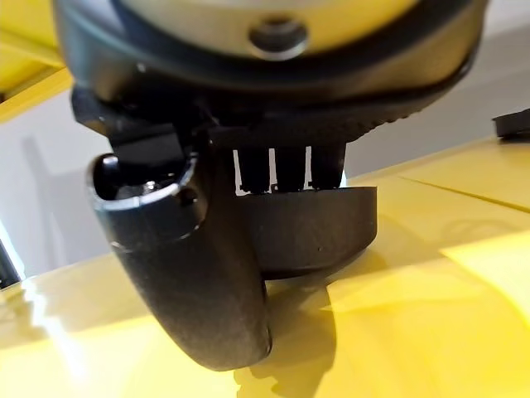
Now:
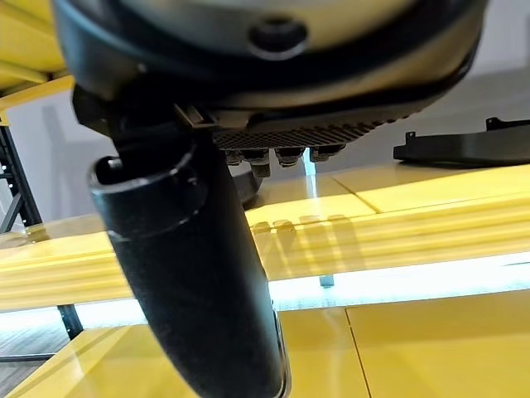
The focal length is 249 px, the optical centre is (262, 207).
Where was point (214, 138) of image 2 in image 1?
on the gripper
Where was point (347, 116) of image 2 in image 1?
on the gripper
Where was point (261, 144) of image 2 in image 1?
on the gripper
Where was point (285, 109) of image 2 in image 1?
on the gripper
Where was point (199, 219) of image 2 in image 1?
on the gripper
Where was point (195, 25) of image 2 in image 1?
on the gripper
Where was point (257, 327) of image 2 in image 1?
on the gripper
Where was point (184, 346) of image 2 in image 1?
on the gripper
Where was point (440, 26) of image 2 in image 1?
on the gripper
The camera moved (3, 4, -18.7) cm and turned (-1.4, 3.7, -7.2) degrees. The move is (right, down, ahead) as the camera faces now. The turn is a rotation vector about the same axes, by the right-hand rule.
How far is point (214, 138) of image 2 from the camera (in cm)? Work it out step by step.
Match in image 1: it moves with the camera, so can't triangulate
Estimated depth ≈ 6.7 cm
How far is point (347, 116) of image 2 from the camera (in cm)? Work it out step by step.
Match in image 1: it moves with the camera, so can't triangulate
Estimated depth ≈ 6.3 cm
